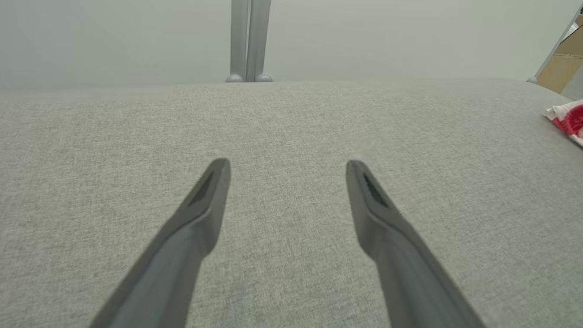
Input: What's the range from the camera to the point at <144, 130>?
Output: 0.227 metres
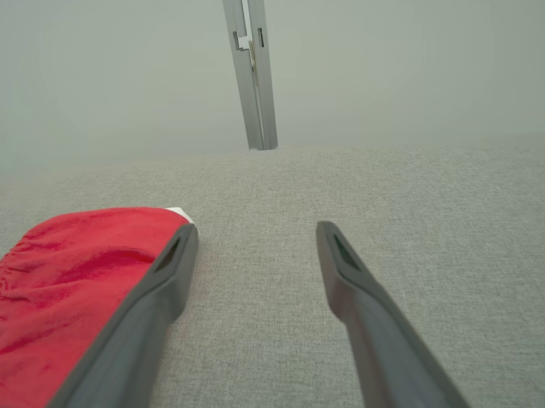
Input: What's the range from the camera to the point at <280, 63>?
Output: 0.639 metres
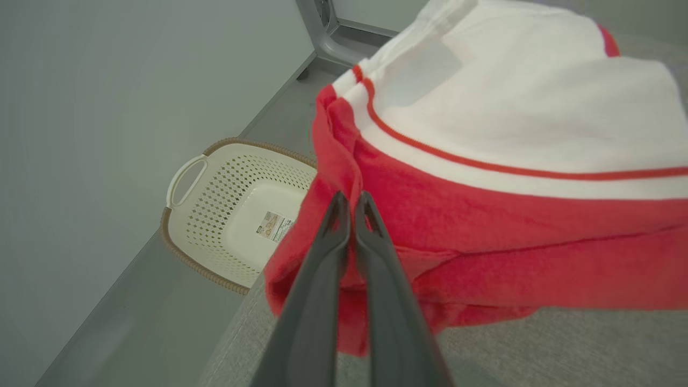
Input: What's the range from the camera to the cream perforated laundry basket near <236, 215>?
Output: 0.614 metres
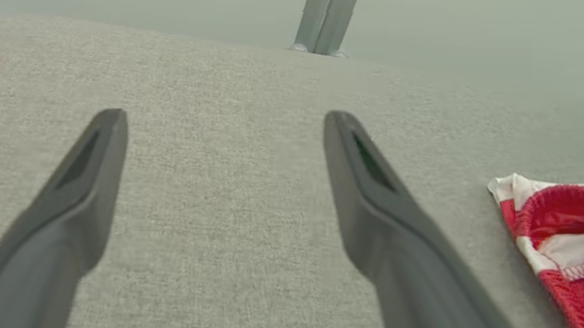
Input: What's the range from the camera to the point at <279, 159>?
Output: 0.300 metres
